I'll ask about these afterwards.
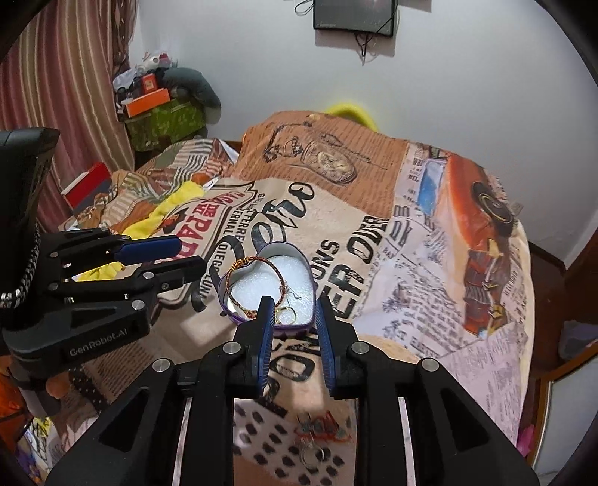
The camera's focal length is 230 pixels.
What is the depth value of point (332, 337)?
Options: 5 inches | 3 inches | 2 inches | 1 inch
3 inches
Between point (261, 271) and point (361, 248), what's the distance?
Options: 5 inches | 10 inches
5 inches
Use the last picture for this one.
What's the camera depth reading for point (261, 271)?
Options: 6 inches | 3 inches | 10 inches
10 inches
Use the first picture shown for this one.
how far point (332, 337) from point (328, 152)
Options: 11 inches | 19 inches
19 inches
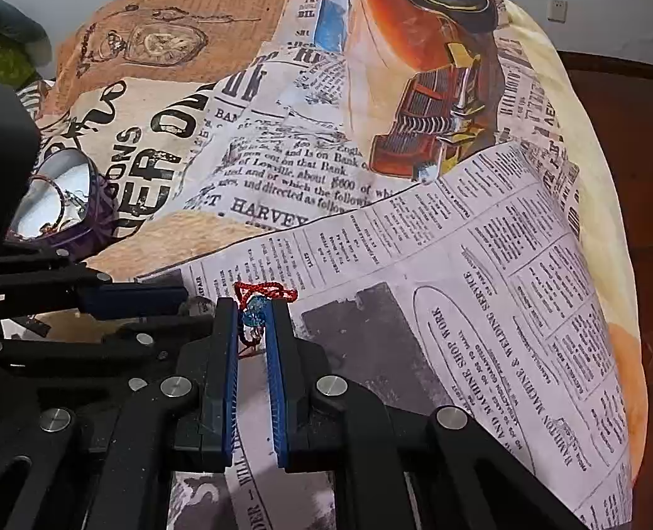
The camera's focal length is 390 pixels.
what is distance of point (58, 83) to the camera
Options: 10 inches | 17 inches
17 inches
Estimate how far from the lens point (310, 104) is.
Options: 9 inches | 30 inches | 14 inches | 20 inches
14 inches
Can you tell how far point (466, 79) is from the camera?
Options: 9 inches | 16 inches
16 inches
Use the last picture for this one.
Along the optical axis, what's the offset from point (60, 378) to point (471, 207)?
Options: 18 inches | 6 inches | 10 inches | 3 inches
6 inches
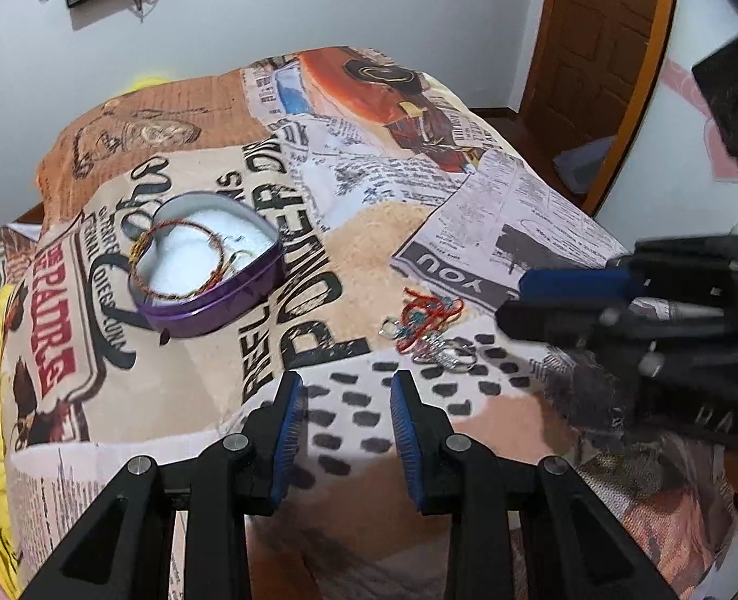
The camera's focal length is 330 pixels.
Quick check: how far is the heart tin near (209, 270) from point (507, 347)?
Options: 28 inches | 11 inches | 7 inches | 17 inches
7 inches
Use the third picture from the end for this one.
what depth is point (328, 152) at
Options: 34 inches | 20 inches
20 inches
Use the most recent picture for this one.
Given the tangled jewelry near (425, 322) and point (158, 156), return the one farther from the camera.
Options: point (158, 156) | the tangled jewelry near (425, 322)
point (158, 156)
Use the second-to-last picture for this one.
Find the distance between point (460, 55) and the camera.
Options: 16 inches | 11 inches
16 inches
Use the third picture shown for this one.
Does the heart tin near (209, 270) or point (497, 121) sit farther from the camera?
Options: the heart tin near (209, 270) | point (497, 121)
point (497, 121)
